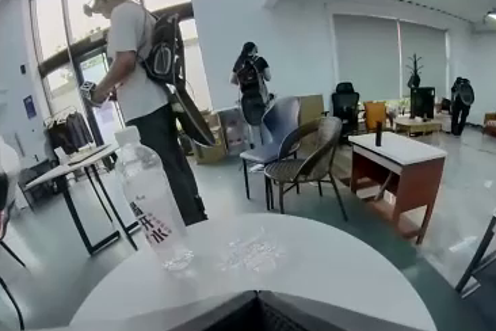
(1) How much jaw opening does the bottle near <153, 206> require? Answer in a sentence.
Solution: The span of the bottle near <153, 206> from edge to edge is 2.3 inches.
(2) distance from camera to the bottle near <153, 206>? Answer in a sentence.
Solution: The camera's distance to the bottle near <153, 206> comes out to 10.2 inches.
